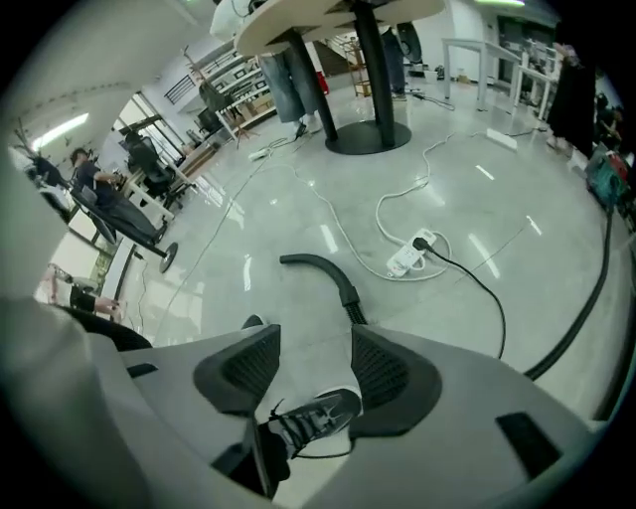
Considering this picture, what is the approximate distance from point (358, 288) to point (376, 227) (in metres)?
0.23

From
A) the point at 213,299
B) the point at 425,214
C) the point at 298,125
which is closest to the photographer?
the point at 425,214

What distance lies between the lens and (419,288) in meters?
0.37

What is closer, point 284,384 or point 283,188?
point 284,384

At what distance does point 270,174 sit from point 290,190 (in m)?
0.33

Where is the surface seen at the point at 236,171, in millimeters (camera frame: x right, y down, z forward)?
(-809, -820, 1329)

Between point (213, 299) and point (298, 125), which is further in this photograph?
point (298, 125)

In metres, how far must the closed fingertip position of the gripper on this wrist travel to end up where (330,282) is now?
0.37

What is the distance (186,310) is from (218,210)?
0.74m

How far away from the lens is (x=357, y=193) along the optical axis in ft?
2.01

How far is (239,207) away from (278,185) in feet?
0.97

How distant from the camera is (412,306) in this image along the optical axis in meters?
0.35

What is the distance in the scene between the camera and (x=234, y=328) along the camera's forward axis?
0.50 m

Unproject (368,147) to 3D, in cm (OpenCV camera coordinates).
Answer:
(31.1, -61.1, 75.4)

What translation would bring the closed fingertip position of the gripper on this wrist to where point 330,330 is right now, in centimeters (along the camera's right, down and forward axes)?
(5.0, 17.3, 29.3)

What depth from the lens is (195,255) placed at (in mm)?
844

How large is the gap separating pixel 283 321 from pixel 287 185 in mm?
714

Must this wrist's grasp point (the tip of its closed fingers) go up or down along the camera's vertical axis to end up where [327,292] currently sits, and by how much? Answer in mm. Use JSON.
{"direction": "down", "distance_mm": 75}

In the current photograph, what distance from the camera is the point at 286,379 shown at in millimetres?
364

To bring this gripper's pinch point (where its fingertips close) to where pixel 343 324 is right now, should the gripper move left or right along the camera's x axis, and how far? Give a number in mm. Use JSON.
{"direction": "right", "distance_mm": 86}

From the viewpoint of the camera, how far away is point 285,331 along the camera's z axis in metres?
0.44

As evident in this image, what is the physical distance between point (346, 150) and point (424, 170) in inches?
18.44

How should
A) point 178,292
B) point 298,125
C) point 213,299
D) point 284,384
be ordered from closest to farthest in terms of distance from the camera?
point 284,384 → point 213,299 → point 178,292 → point 298,125

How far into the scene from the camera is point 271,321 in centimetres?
46.9

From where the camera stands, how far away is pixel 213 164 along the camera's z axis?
2.10 metres

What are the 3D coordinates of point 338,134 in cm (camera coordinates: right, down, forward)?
(17.2, -87.3, 95.0)

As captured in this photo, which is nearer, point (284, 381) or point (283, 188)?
point (284, 381)
